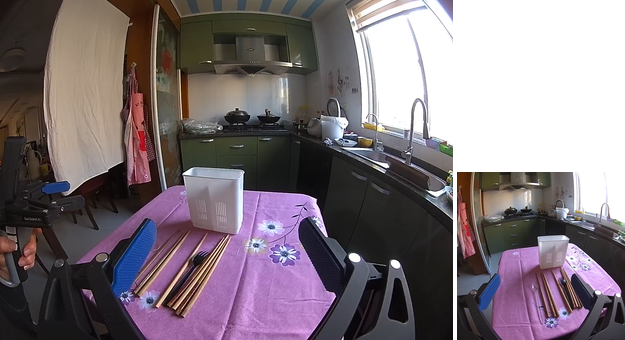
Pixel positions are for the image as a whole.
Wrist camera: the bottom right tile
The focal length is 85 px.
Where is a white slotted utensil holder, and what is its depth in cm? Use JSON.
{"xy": [553, 251], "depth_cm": 38.8}
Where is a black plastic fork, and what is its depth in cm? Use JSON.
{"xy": [563, 281], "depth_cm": 34.1}
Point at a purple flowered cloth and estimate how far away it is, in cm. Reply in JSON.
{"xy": [515, 298], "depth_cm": 28.7}
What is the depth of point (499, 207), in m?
1.875
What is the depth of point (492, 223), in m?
1.537
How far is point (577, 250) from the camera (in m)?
0.601
